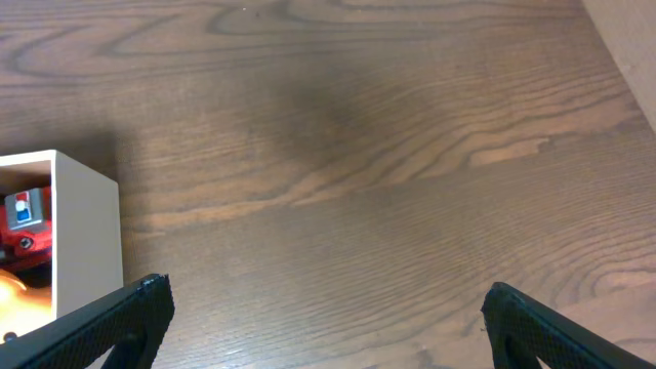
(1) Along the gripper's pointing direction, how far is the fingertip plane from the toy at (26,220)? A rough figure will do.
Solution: That'd be 16 cm.
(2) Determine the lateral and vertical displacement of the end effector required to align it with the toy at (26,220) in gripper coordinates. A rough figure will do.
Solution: Move 25 cm left and 7 cm down.
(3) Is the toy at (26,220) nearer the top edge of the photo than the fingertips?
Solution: Yes.
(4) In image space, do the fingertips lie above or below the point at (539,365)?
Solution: In the picture, the fingertips are above the point at (539,365).
